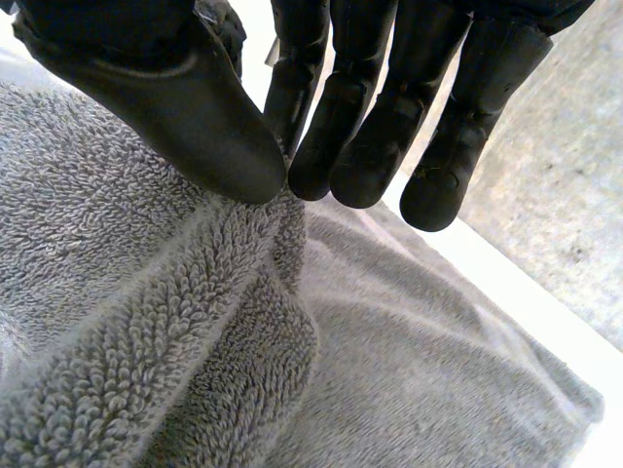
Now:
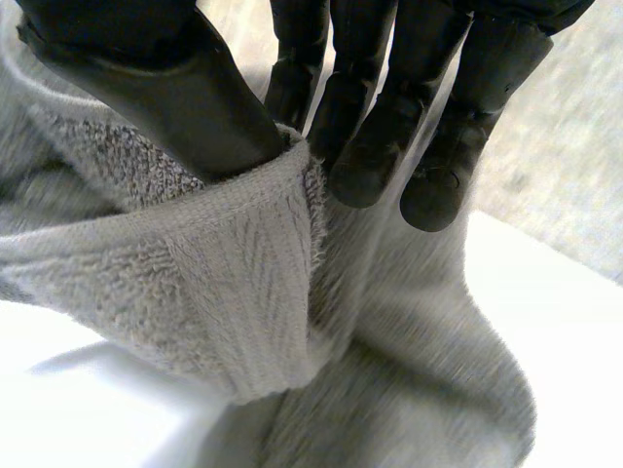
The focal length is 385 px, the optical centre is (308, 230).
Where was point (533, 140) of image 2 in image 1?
[602, 213]
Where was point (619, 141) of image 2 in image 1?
out of view
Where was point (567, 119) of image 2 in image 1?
out of view
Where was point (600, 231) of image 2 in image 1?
out of view
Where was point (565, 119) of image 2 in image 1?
out of view
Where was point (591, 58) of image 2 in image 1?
out of view
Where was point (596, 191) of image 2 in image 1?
out of view
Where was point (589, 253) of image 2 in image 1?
out of view
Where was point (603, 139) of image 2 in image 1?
out of view
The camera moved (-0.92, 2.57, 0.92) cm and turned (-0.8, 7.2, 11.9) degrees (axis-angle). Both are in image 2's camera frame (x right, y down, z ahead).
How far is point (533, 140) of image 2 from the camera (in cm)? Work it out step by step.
Match in image 1: (602, 213)
Lens distortion: small
Without the rotation = (602, 213) rotated by (0.8, -7.2, -11.9) degrees = (523, 158)
Shift in y = 158 - 140 = 18 px
Pixels from centre = 158 - 230 = -72 px
Depth = (focal length * move down - pixels from centre * move ahead) / shift = (385 * 2.57 - (-72) * 0.92) / 18 = (989.45 - (-66.24)) / 18 = 1055.69 / 18 = 58.6 cm
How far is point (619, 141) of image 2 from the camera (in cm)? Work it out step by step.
Match in image 1: out of view, so can't triangulate
Estimated depth: about 53.1 cm
